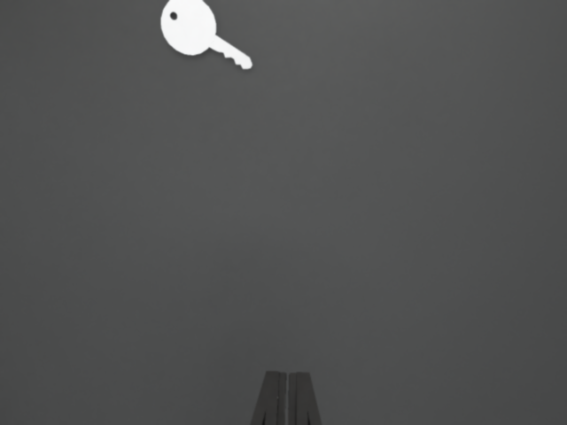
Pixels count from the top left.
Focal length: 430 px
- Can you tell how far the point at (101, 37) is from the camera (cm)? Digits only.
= 21.9
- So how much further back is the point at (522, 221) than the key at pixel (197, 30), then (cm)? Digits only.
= 4.5
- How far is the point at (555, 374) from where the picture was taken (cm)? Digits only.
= 31.5
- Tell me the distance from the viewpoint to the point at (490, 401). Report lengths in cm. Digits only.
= 33.2
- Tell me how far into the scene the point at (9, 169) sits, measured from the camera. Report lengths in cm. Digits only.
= 25.8
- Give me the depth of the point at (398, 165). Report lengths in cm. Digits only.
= 24.4
